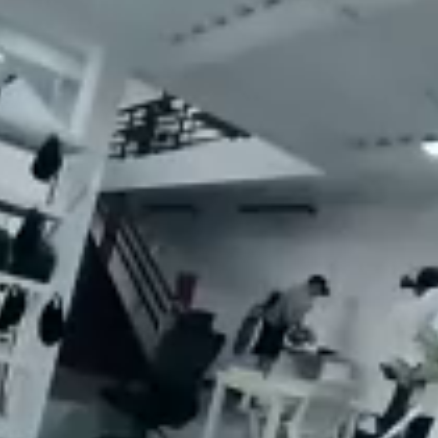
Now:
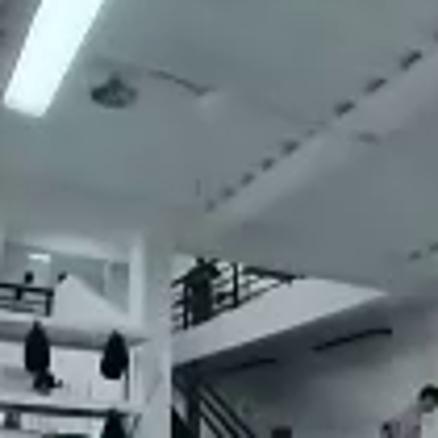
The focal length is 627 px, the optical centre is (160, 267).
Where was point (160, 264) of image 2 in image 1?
[112, 85]
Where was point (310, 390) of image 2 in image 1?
[224, 245]
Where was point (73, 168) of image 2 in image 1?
out of view
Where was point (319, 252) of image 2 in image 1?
[269, 113]
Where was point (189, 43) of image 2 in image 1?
out of view
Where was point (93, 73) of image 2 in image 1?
out of view
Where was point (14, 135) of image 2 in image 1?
out of view
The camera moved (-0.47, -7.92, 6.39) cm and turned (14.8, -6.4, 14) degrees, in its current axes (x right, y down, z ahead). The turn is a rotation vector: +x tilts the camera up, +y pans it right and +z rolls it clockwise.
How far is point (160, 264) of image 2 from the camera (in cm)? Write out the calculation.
Same point in image 1: (112, 85)
Lens distortion: too large to triangulate
Depth by eye ≈ 423.4 cm
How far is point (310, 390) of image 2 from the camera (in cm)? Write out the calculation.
Same point in image 1: (224, 245)
Lens distortion: small
With the camera's turn undone = (224, 245) rotated by (-14.8, 6.4, -14) degrees = (310, 384)
Disparity in y = 384 - 390 = -6 px, too small to triangulate
Depth by eye ≈ 551.9 cm
